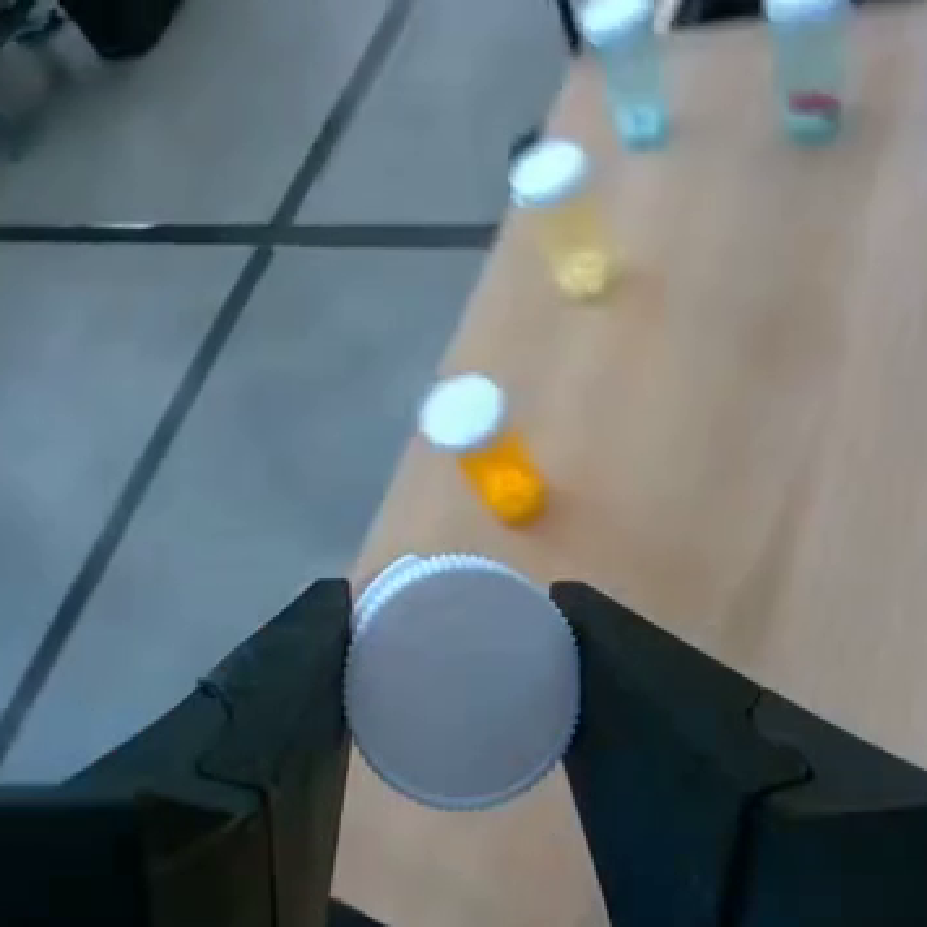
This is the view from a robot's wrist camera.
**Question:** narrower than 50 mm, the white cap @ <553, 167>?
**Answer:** Yes.

